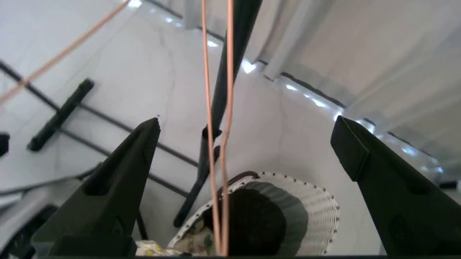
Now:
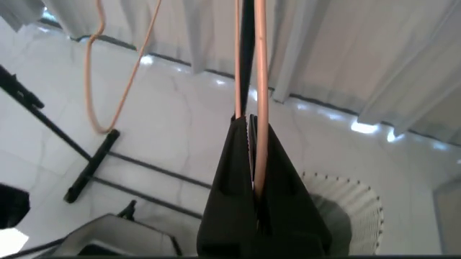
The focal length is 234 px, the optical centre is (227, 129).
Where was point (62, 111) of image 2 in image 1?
[28, 46]
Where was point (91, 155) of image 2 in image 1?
[59, 105]
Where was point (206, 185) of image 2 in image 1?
[178, 155]
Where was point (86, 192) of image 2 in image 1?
[52, 143]
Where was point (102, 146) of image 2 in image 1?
[72, 97]
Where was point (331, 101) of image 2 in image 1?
[322, 89]
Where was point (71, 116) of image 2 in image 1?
[39, 55]
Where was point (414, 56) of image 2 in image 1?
[417, 64]
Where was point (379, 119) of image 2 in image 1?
[363, 115]
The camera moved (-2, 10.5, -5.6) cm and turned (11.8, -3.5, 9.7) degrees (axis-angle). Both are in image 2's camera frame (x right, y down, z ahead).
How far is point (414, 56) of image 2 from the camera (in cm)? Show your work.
In image 1: (417, 64)
Lens distortion: too large to triangulate
Depth ≈ 94.6 cm
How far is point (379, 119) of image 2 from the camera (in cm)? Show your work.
In image 1: (363, 115)
Lens distortion: small
Without the rotation = (363, 115) rotated by (-11.8, 3.5, -9.7) degrees = (382, 139)
Shift in y = 139 - 119 = 20 px
Pixels from centre = 139 - 129 = 10 px
Depth = (focal length × move down - pixels from centre × move ahead) / shift = (234 × 10.5 - 10 × (-5.6)) / 20 = (2457 - (-56)) / 20 = 2513 / 20 = 125.7 cm
